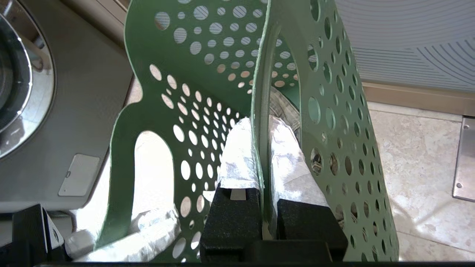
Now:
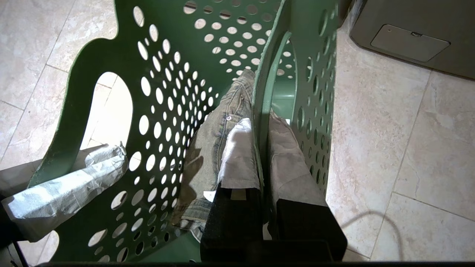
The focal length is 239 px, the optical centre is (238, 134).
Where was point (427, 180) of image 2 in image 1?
out of view
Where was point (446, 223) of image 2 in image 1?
out of view
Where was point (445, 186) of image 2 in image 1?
out of view
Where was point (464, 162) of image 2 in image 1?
out of view
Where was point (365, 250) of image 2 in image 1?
out of view
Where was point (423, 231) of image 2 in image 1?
out of view
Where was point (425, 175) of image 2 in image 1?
out of view
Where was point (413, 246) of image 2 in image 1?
out of view
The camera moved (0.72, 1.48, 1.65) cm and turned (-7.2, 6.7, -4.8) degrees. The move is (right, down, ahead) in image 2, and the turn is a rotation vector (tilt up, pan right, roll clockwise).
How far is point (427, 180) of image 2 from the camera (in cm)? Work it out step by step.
Match in image 1: out of view, so can't triangulate
Depth ≈ 67.1 cm
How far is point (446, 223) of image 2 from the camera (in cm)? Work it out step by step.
Match in image 1: out of view, so can't triangulate
Depth ≈ 64.9 cm
